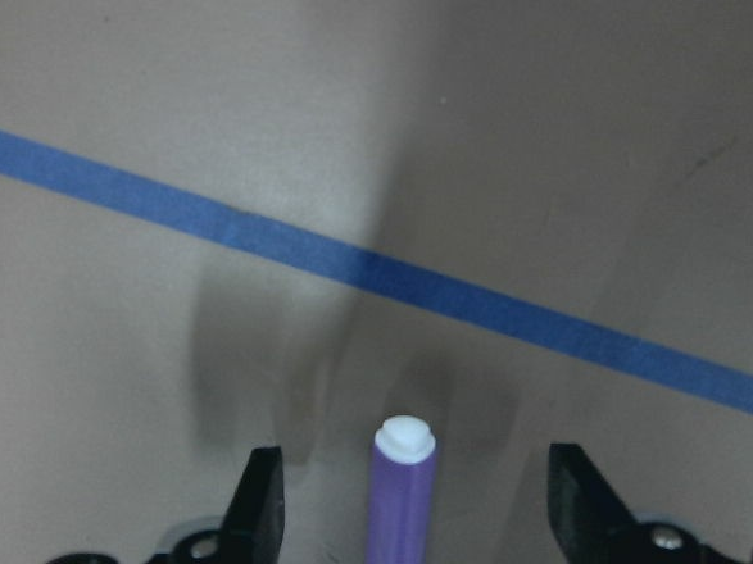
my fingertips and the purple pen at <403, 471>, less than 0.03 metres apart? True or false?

true

